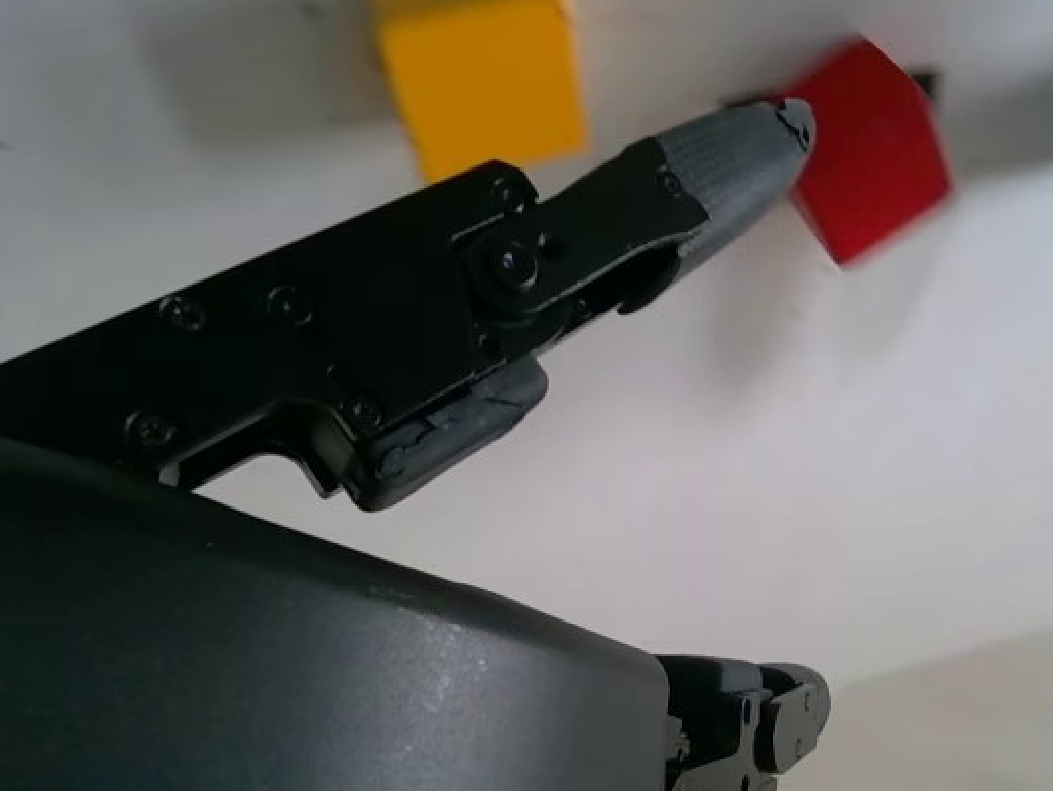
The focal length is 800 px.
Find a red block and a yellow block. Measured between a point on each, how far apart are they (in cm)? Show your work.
Red block: pixel (874, 174), depth ≈ 26.2 cm
Yellow block: pixel (479, 59), depth ≈ 20.6 cm
Offset across the image ≈ 12.3 cm
Depth offset = 26.2 - 20.6 = 5.6 cm
Total distance = √(offset across the image² + depth offset²) = √(12.3² + 5.6²) = 13.5 cm
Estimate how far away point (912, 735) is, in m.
0.763
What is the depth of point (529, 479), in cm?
41.4
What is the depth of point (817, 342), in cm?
39.0
